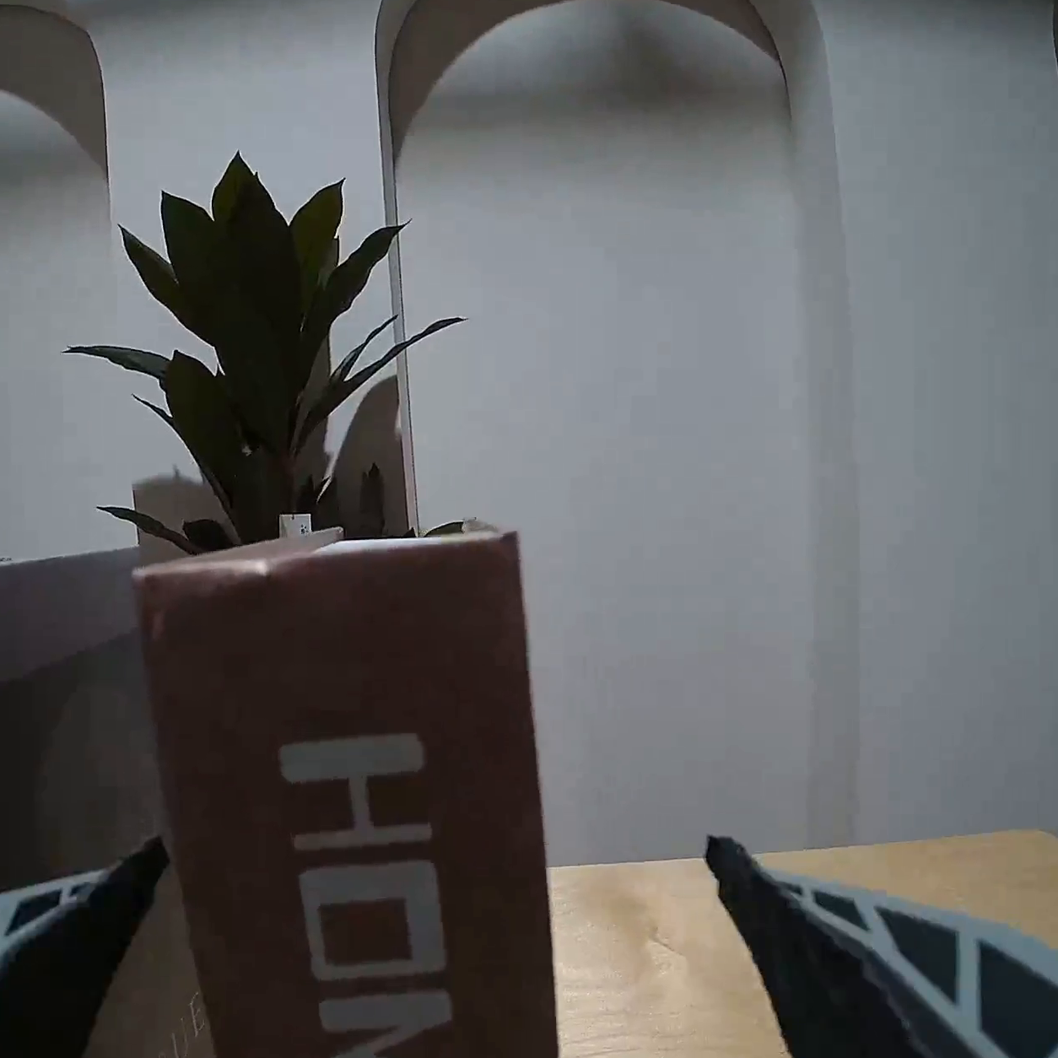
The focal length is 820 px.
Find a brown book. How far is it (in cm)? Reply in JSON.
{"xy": [344, 731], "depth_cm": 8.4}
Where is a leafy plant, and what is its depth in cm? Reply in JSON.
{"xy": [254, 277], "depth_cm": 109.5}
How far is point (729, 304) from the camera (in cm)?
154.2
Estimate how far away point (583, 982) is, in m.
0.46
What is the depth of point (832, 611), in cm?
154.8
